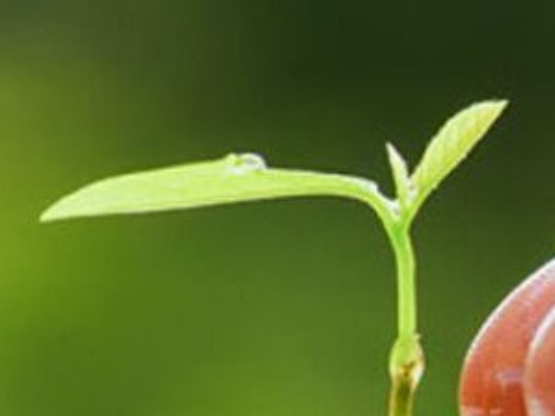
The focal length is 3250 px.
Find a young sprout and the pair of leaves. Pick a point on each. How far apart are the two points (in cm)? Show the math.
Young sprout: pixel (401, 409), depth ≈ 22.6 cm
Pair of leaves: pixel (282, 181), depth ≈ 22.2 cm
Gap in the image plane ≈ 1.7 cm
Depth gap = 22.6 - 22.2 = 0.4 cm
Straight-line distance = sqrt(gap in the image plane^2 + depth gap^2) = sqrt(1.7^2 + 0.4^2) = 1.7 cm
